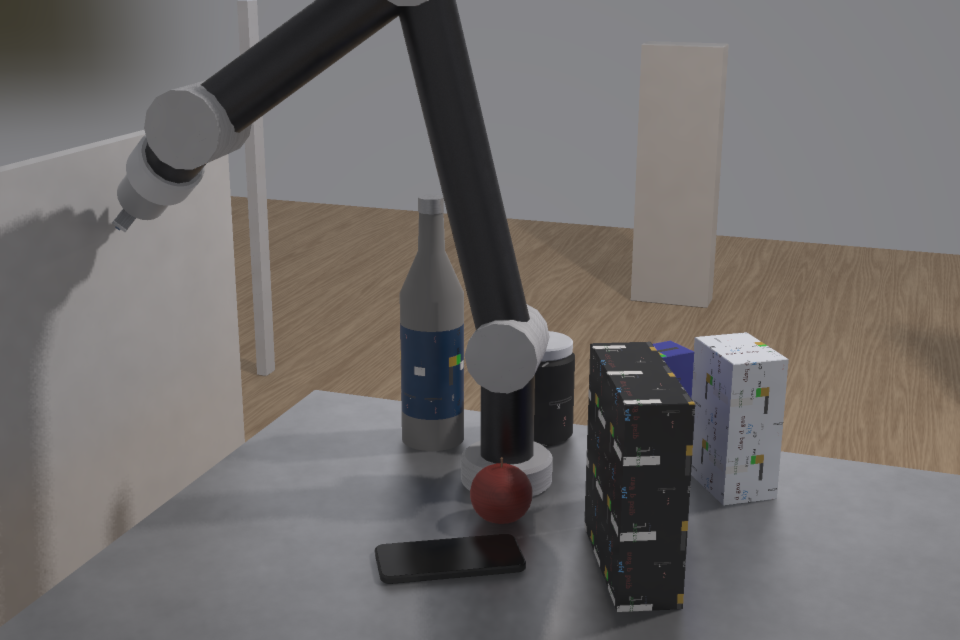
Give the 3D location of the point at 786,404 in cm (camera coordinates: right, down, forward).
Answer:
(93.3, 25.7, 376.1)

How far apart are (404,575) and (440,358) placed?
333 millimetres

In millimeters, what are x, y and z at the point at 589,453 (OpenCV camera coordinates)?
(111, 135, 1249)

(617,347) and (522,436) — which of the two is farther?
(522,436)

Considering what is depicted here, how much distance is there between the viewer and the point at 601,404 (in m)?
1.179

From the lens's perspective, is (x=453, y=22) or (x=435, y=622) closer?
(x=435, y=622)

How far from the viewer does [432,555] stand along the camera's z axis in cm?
121.4

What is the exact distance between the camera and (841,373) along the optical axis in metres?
4.026

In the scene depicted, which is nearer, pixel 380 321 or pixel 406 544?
pixel 406 544

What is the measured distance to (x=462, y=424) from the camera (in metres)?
1.496

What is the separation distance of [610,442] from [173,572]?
1.448ft

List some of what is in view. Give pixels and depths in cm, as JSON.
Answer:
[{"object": "bottle", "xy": [432, 339], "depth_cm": 143.4}, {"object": "box", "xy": [738, 417], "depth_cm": 131.1}]

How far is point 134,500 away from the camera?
1499 mm

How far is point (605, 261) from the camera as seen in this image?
17.605 feet

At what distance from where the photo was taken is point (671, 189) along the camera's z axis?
461.9 cm

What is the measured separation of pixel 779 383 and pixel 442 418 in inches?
15.64

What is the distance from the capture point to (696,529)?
128.7 cm

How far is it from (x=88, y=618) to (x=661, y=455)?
1.759 ft
